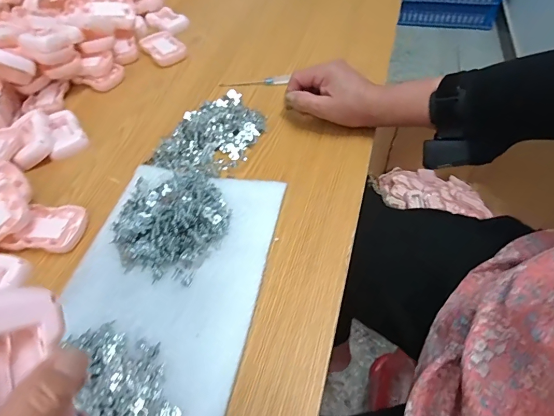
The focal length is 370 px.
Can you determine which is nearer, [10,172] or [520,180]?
[10,172]

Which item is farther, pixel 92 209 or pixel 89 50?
pixel 89 50

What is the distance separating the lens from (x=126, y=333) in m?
0.333

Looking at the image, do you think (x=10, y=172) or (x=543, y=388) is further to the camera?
(x=10, y=172)

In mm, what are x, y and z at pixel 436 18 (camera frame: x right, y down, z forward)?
(901, -1070, 2112)

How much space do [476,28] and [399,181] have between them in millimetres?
1438

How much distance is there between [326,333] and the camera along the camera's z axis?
1.084 ft

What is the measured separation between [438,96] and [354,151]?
0.110 meters

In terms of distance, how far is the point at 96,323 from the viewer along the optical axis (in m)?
0.341

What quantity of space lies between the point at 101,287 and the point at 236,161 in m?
0.211

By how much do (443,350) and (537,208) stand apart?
1.058 meters

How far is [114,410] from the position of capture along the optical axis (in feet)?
0.961

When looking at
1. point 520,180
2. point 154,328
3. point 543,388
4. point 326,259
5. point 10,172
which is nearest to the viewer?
point 543,388

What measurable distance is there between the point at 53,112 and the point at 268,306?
1.475 feet

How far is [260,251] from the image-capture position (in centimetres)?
37.7

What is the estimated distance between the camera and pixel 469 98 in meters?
0.384

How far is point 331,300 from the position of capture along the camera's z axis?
0.345 meters

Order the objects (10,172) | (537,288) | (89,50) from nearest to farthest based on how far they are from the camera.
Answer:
(537,288) → (10,172) → (89,50)

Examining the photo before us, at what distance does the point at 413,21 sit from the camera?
7.078 feet

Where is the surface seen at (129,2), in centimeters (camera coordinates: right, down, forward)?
(-28.1, -39.0, 70.9)

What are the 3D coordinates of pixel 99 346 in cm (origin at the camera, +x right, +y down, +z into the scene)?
(-15.5, 12.0, 32.5)

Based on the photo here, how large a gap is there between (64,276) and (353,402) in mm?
879

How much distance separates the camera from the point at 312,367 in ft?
1.031
